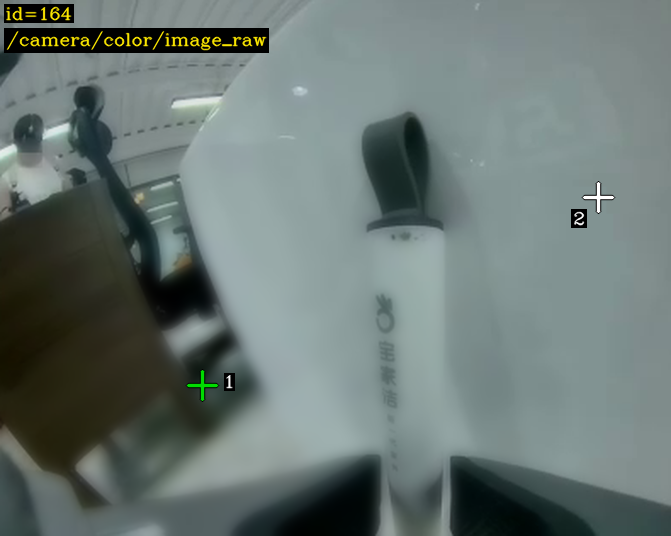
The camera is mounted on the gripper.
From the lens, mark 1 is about 96 centimetres away.
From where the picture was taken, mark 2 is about 8 centimetres away.
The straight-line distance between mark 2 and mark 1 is 120 centimetres.
